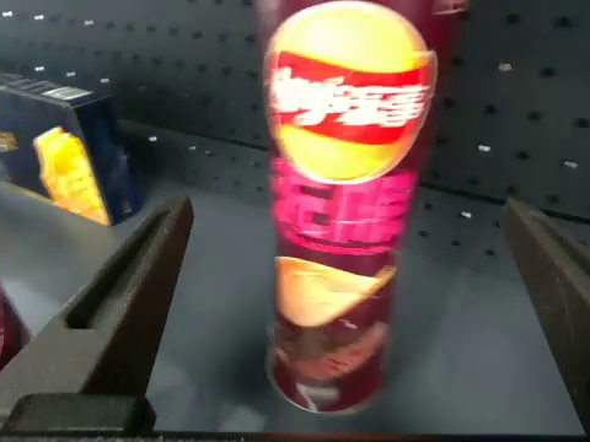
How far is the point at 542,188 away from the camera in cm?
24.2

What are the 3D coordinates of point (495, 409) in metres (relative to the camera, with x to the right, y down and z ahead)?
(0.109, 0.102, 0.211)

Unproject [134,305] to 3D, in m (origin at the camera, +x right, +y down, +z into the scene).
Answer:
(-0.032, 0.017, 0.083)

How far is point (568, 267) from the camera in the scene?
0.087 meters

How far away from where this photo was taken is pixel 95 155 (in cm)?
31.5

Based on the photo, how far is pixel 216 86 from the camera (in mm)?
332

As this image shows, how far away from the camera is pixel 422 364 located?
0.772 ft

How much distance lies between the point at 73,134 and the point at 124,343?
0.903 feet

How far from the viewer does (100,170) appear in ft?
1.057

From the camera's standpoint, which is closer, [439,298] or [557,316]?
[557,316]

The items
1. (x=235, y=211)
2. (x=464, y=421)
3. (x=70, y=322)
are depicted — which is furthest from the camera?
(x=235, y=211)

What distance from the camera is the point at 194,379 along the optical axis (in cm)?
23.9

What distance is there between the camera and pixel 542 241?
9.6 centimetres

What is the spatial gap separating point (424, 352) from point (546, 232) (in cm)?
16.3

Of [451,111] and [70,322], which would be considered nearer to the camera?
[70,322]

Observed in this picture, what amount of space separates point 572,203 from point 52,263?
371 millimetres

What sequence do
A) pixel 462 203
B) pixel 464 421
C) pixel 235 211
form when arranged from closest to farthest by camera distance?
1. pixel 464 421
2. pixel 462 203
3. pixel 235 211

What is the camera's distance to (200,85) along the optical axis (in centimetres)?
33.9

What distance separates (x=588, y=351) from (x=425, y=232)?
230 mm

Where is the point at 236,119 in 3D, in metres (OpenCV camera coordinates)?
(-0.048, -0.085, 0.341)

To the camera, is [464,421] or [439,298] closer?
[464,421]

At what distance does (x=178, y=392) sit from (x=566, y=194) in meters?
0.258

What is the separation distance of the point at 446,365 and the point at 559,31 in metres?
0.194
